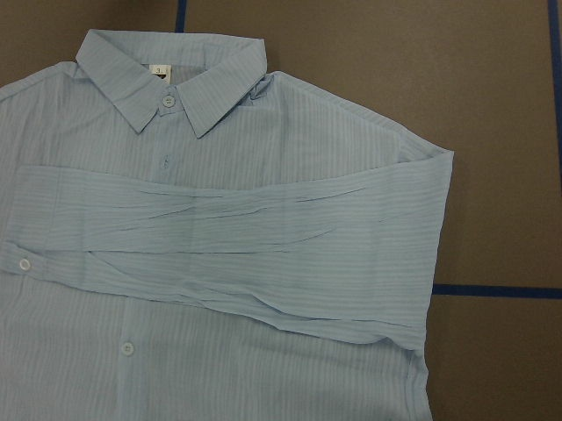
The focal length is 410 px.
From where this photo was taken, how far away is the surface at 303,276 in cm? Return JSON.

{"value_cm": 39.1}

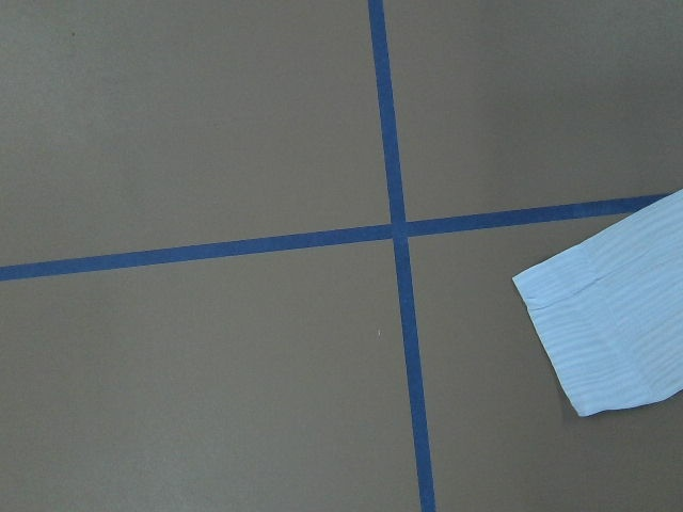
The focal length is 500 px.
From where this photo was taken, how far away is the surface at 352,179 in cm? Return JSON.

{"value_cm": 33.3}

